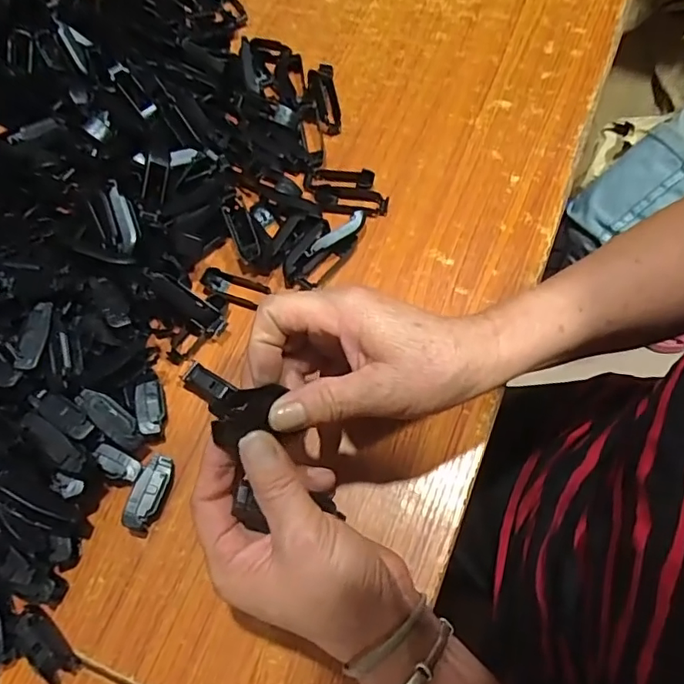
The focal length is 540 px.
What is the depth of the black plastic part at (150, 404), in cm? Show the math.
Edge pixels: (146, 380), (154, 438)
Actual span: about 3.9 cm
Span in pixels = sqrt((154 - 146)^2 + (438 - 380)^2) = 59 px
Distance = focal length * actual span / span in pixels = 540 * 3.9 / 59 = 35.7 cm
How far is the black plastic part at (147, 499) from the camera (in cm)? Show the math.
Edge pixels: (165, 456), (132, 532)
Actual span: about 5.3 cm
Span in pixels = sqrt((165 - 132)^2 + (532 - 456)^2) = 83 px
Distance = focal length * actual span / span in pixels = 540 * 5.3 / 83 = 34.5 cm
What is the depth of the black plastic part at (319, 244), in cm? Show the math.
Edge pixels: (286, 285), (361, 210)
Actual span: about 7.9 cm
Span in pixels = sqrt((361 - 286)^2 + (285 - 210)^2) = 106 px
Distance = focal length * actual span / span in pixels = 540 * 7.9 / 106 = 40.2 cm
